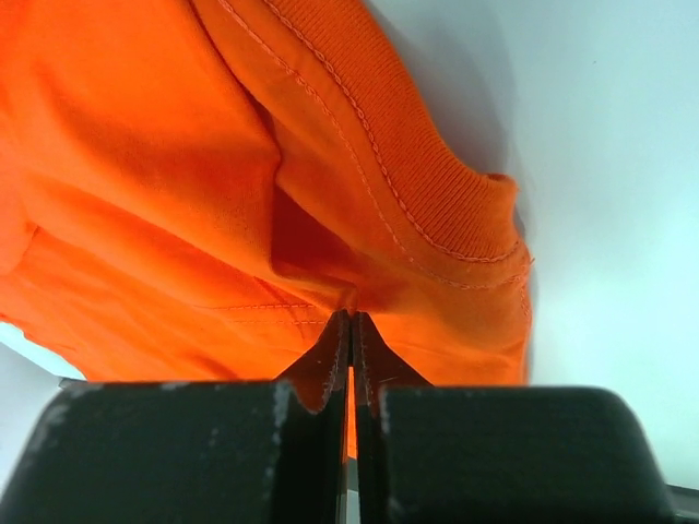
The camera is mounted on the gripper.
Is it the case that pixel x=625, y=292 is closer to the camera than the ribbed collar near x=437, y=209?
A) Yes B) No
B) No

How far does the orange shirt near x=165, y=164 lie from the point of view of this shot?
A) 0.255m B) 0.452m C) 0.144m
C) 0.144m

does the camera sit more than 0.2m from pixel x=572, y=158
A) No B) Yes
A) No

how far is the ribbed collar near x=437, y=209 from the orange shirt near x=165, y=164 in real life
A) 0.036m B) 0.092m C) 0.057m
B) 0.092m

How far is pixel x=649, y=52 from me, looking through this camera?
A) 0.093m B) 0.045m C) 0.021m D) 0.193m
A) 0.093m

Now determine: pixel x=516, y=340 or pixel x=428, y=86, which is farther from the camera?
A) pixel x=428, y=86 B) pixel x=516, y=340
B) pixel x=516, y=340

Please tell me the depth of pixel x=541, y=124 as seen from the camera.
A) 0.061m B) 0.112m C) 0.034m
B) 0.112m

